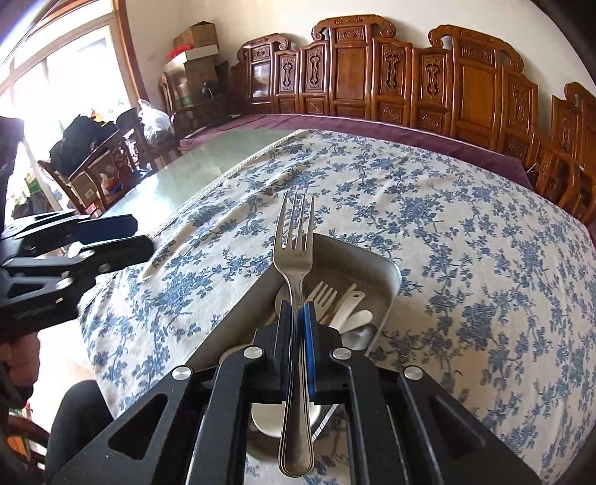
viewer distance to the spot at (345, 357):
7.7 centimeters
closer: the spot at (184, 429) or the spot at (494, 257):
the spot at (184, 429)
the spot at (129, 272) observed depth:
33.0 centimeters
distance camera to the spot at (174, 247):
36.2 centimeters
